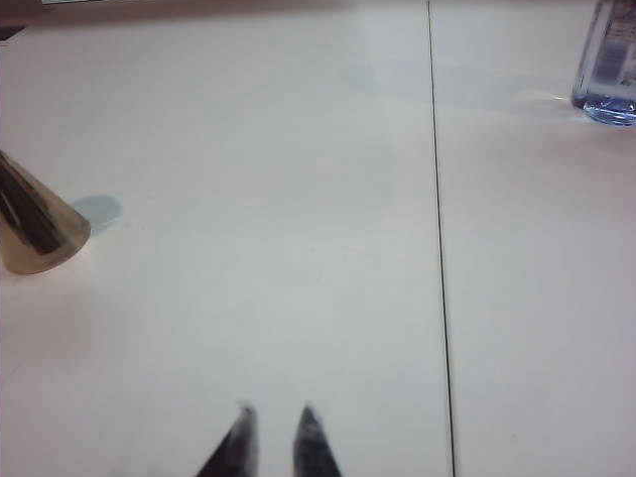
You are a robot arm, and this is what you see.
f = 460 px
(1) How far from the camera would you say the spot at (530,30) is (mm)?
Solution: 444
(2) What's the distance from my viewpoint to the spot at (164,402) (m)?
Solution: 0.202
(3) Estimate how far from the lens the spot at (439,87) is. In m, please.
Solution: 0.382
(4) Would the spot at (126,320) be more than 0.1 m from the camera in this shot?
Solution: yes
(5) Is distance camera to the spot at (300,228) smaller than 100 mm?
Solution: no
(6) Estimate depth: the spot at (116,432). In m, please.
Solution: 0.195
